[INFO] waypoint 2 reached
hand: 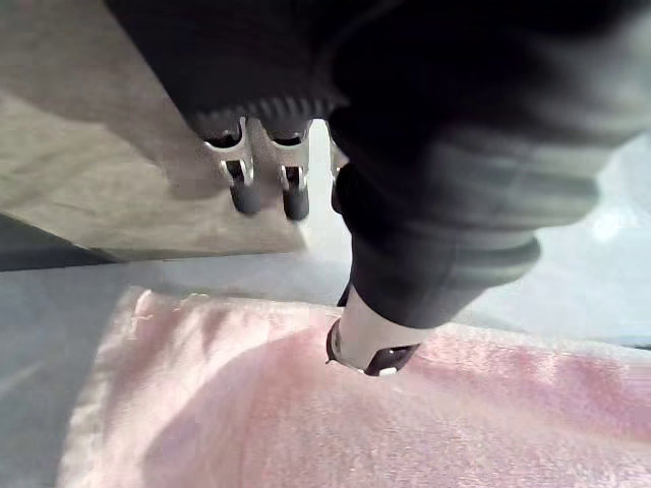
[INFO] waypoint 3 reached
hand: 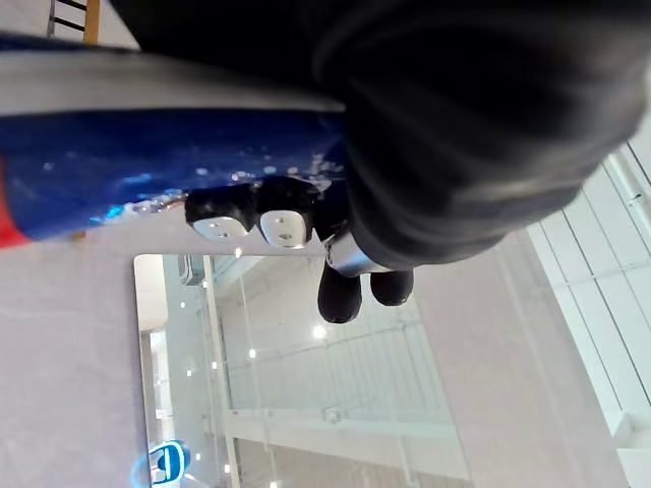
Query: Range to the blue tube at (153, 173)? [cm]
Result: About 6.0 cm.
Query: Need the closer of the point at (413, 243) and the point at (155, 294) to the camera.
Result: The point at (413, 243).
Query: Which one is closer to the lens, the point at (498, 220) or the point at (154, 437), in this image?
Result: The point at (498, 220).
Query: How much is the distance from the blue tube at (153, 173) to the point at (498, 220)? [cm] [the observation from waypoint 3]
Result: About 7.7 cm.
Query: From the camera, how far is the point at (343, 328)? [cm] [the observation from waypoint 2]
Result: About 11.1 cm.
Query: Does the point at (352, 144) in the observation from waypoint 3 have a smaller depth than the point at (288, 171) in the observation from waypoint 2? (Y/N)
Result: Y.
